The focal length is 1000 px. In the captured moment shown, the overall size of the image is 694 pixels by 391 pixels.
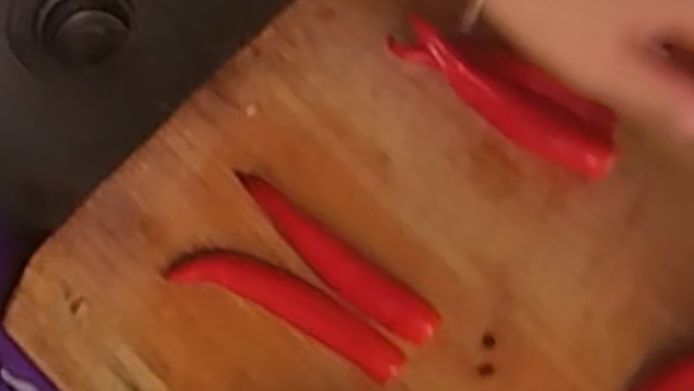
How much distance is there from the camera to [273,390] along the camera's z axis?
1.547ft

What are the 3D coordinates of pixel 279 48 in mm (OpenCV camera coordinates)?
(-35, -76, 514)

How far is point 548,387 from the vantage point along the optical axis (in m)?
0.48

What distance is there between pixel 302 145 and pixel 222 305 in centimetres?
8.7

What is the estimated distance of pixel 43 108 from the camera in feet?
2.41

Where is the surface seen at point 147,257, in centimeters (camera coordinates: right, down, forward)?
(-9.6, 2.9, 48.2)

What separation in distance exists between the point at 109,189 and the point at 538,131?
8.38 inches

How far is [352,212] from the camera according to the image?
495 millimetres

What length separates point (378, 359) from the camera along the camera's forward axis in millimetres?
464

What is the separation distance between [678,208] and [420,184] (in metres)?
0.13

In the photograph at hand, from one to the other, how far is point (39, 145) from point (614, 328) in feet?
1.43

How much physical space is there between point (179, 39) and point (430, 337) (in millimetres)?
407

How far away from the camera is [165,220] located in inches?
19.18

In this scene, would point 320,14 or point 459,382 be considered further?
point 320,14

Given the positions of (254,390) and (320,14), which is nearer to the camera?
(254,390)

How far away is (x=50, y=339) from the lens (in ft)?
1.54

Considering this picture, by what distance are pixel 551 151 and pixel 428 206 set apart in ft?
0.22

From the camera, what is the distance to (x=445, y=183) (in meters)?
0.50

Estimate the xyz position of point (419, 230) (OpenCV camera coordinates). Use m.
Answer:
(0.035, 0.017, 0.493)

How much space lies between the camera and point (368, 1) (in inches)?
20.76
